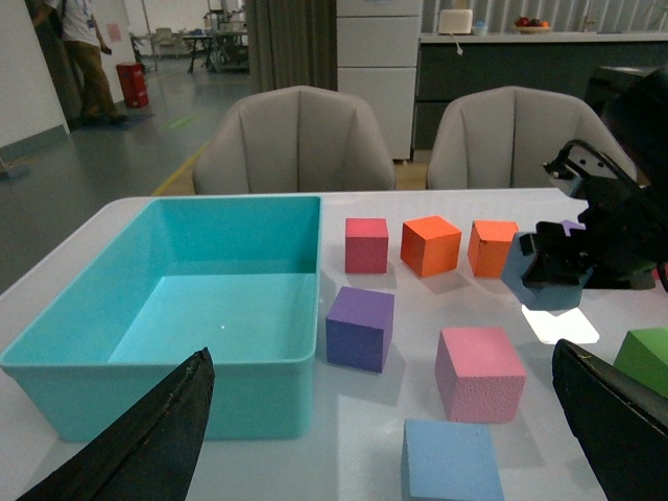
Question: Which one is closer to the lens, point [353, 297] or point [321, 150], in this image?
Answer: Point [353, 297].

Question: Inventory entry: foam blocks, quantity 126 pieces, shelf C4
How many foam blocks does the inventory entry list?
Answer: The entry lists 126 pieces.

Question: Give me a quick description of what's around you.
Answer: I'm over a pale table with an empty teal bin on the left and several colored blocks to its right. A black robotic gripper on the right is holding a bluish block. Behind the table are two light-colored chairs and a counter with cabinets, and a person is partly visible at the upper left.

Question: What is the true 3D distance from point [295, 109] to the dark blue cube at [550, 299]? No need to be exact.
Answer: 82 centimeters.

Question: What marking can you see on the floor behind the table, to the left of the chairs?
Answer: A yellow line

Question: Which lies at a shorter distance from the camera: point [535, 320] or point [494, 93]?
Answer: Point [535, 320].

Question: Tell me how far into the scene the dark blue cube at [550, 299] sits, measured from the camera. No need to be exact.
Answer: 39 centimeters.

